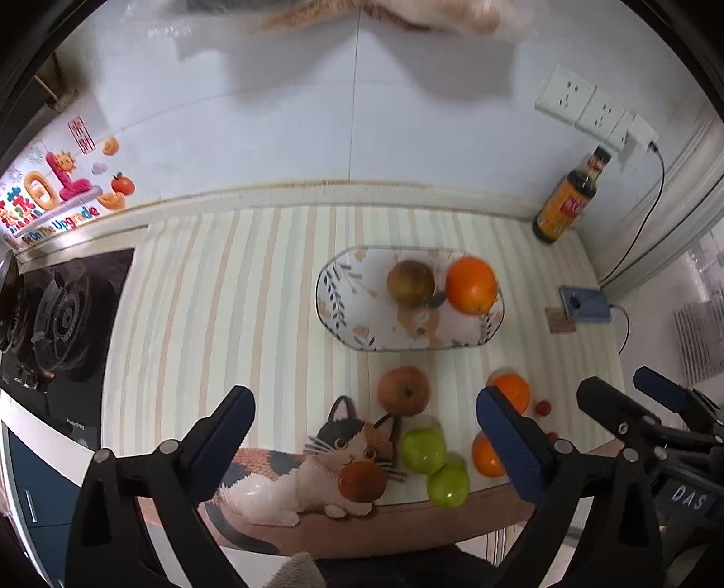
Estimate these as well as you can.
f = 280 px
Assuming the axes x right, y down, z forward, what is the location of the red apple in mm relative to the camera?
44, 93, 298
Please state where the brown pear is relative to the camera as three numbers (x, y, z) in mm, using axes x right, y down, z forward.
60, -31, 351
